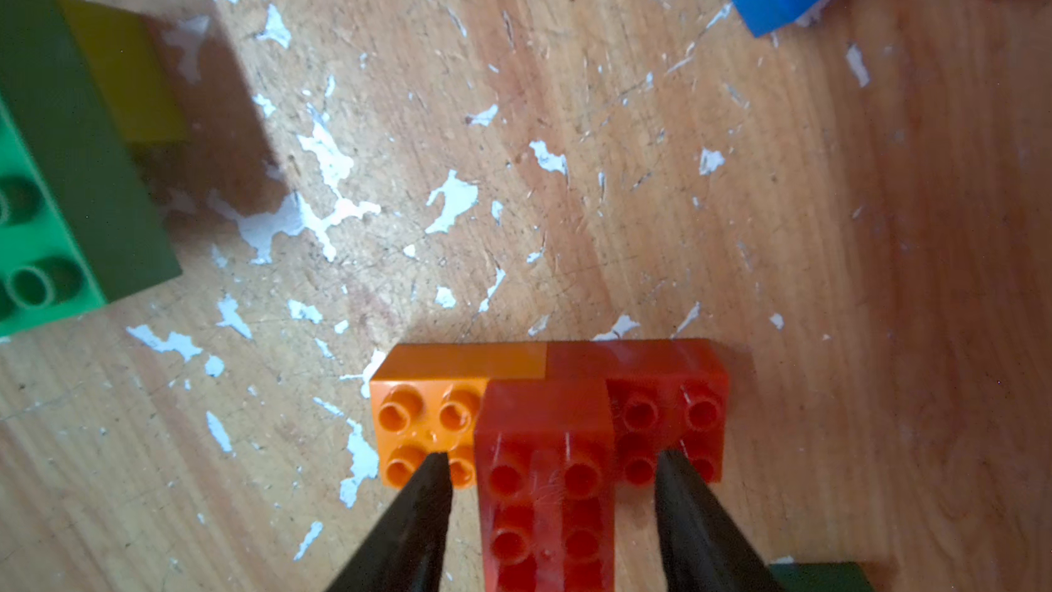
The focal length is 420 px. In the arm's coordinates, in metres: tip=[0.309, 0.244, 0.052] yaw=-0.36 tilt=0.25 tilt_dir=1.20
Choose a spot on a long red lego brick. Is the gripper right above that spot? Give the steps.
Long red lego brick: at (545, 494)
Going straight down, the gripper lands at: (558, 476)
Error right in the image ≈ -0.004 m
Error up in the image ≈ -0.005 m
Image right, in the arm's axes = (cos(yaw), sin(yaw)) = (cos(-0.36), sin(-0.36)) = (0.936, -0.352)
Image up, in the arm's axes = (-sin(yaw), cos(yaw)) = (0.352, 0.936)
Move = error right * image right + error up * image up = -0.004 * (0.936, -0.352) + (-0.005) * (0.352, 0.936) = (-0.006, -0.003) m
New position = tip + move = (0.309, 0.244) + (-0.006, -0.003) = (0.303, 0.241) m
Length of the move = sqrt((-0.006)^2 + (-0.003)^2) = 0.007 m
Lined up (within 0.02 m)? 0.007 < 0.02, so yes
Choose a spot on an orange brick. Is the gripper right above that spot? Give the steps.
Orange brick: at (421, 421)
Going straight down, the gripper lands at: (558, 476)
Error right in the image ≈ -0.038 m
Error up in the image ≈ -0.001 m
Image right, in the arm's axes = (cos(yaw), sin(yaw)) = (cos(-0.36), sin(-0.36)) = (0.936, -0.352)
Image up, in the arm's axes = (-sin(yaw), cos(yaw)) = (0.352, 0.936)
Move = error right * image right + error up * image up = -0.038 * (0.936, -0.352) + (-0.001) * (0.352, 0.936) = (-0.036, 0.012) m
New position = tip + move = (0.309, 0.244) + (-0.036, 0.012) = (0.273, 0.256) m
Length of the move = sqrt((-0.036)^2 + 0.012^2) = 0.038 m
Lined up (within 0.02 m)? 0.038 >= 0.02, so no
